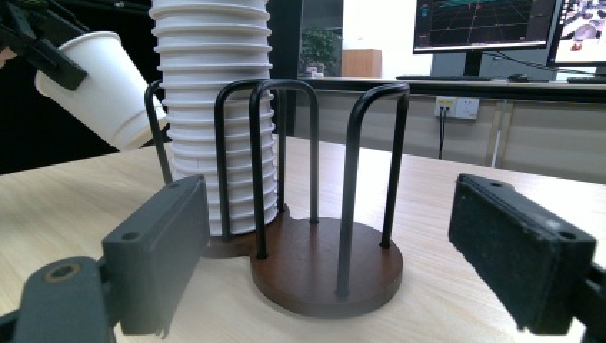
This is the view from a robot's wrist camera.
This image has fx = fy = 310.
Q: I'd like the distance from the camera to the spot at (428, 262). Roughly is fine.
A: ~0.23 m.
Q: I need to know which of the spot at (252, 227) and the spot at (126, 83) is farther from the camera.
A: The spot at (126, 83).
Q: If you measured straight from the spot at (589, 299) to the spot at (428, 262) with a ruler, what would you get? Roughly is fine.
A: ~0.18 m.
Q: Not the pixel distance, the real one: how far is the spot at (176, 139) from the spot at (492, 145)? Roughly is fine.
A: ~1.46 m.
Q: How much larger is the depth of the spot at (492, 145) than that of the spot at (176, 139)? Roughly is fine.
A: ~1.12 m.
Q: Estimate the real-world distance between the spot at (252, 227) and the spot at (126, 83). Roughly is fine.
A: ~0.19 m.
Q: Give me the range from the camera to the spot at (475, 200). Roughly is fine.
A: ~0.09 m.
Q: The spot at (589, 299) — depth? Roughly is fine.
A: ~0.06 m.
